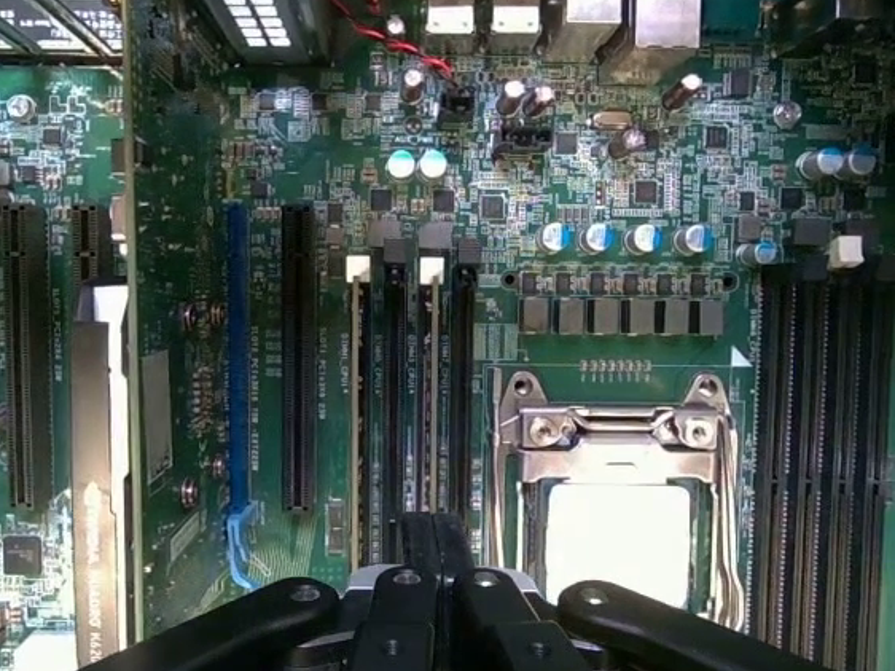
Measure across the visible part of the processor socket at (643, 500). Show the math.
Actual span ≈ 7.4 cm
Edges: (491, 497), (737, 502)
Span in the image = √((737 − 491)² + (502 − 497)²) = 246 px
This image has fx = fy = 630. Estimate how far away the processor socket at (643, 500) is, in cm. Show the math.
Distance = focal length × actual span / span in the image = 630 × 7.4 / 246 = 19.0 cm
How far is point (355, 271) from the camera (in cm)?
17.0
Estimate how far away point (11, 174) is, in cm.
18.7
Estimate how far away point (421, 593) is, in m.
0.10
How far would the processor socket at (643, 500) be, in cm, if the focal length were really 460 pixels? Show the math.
Distance = focal length × actual span / span in the image = 460 × 7.4 / 246 = 13.8 cm
